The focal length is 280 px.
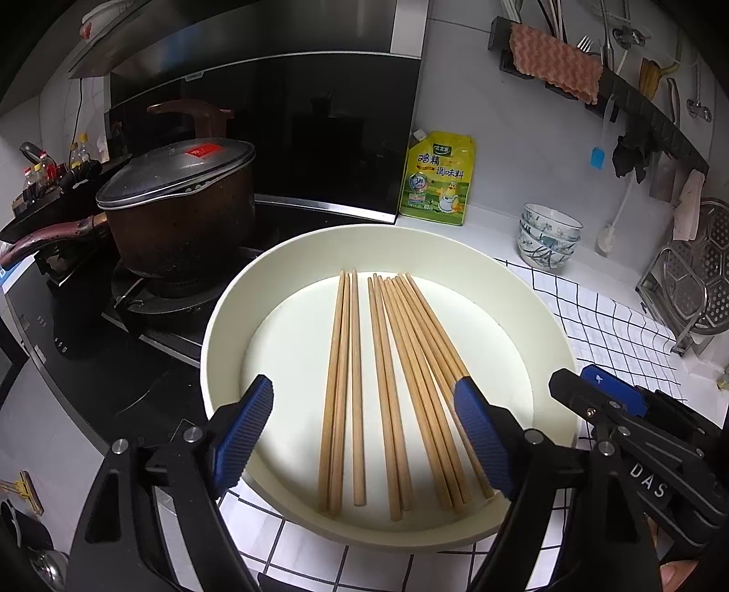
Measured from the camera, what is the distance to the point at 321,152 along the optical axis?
1.440ft

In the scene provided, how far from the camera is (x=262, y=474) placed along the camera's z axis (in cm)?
13.3

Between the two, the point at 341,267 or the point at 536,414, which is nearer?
the point at 536,414

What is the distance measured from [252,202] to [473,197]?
417mm

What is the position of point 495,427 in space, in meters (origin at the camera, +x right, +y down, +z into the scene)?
(0.042, 0.039, 0.076)

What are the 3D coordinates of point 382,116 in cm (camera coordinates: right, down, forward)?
(3.0, -30.3, 37.2)

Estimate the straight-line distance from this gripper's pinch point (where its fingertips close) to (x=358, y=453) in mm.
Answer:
80

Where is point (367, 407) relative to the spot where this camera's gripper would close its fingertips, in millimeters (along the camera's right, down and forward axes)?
(3, 43, 74)

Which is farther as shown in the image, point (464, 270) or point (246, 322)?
point (464, 270)

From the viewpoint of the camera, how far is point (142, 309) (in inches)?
8.52

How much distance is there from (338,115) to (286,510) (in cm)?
50.1

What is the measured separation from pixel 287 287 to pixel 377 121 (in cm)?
31.5

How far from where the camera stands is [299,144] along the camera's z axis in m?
0.434

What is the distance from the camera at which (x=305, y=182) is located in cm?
48.3

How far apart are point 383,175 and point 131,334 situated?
1.452 feet

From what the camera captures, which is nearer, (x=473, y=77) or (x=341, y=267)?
(x=341, y=267)

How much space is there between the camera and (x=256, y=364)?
0.218m

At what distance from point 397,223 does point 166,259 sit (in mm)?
382

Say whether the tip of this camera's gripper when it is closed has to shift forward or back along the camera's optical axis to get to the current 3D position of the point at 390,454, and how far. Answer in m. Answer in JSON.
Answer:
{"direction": "forward", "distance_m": 0.045}

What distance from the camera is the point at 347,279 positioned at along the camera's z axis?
0.301 meters

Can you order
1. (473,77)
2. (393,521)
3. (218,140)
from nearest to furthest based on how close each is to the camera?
(393,521)
(218,140)
(473,77)

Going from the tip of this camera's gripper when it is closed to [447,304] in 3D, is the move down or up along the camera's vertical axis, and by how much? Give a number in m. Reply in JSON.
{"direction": "up", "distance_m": 0.036}

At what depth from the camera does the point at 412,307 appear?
28.5 centimetres

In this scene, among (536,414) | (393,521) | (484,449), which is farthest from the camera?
(536,414)

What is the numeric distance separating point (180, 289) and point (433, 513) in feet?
0.997

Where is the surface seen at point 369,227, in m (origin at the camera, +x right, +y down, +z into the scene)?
(0.006, -0.083, 0.292)

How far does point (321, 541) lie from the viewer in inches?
5.46
